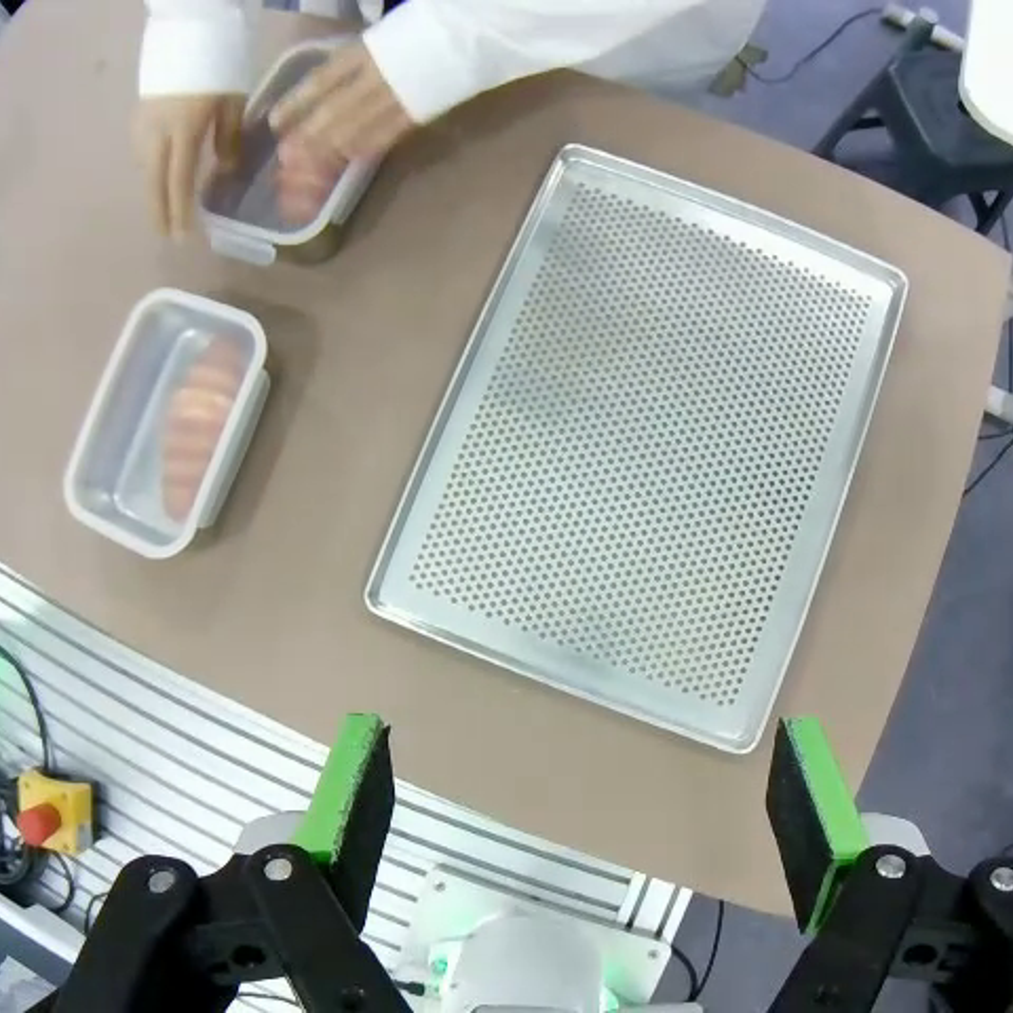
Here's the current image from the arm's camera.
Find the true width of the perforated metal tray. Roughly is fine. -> 31 centimetres
